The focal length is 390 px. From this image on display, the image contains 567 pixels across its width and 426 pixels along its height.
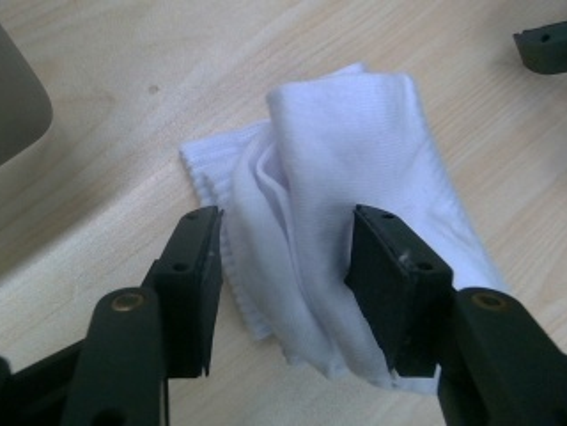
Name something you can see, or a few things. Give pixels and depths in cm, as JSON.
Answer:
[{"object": "sock", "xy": [335, 240], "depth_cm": 9.9}]

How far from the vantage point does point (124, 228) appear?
12.7 cm

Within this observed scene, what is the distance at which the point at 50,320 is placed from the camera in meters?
0.119

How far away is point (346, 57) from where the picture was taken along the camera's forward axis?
0.507ft

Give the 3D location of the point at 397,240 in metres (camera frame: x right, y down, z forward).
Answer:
(0.023, 0.006, 0.081)

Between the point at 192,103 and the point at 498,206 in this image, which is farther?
the point at 498,206

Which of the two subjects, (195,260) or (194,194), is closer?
(195,260)

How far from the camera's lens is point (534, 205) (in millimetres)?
178

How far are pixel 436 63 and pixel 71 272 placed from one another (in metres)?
0.164

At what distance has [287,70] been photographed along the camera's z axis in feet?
0.483

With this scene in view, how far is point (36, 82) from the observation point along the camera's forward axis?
10.6cm

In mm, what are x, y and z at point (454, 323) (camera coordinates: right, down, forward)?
(29, 19, 68)

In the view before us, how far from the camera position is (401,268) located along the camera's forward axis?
74 mm

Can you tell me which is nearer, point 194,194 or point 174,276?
point 174,276

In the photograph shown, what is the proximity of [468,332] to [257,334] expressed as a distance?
0.089 m

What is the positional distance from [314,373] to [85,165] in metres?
0.111

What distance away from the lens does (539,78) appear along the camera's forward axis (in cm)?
18.3

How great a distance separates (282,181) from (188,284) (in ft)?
0.136
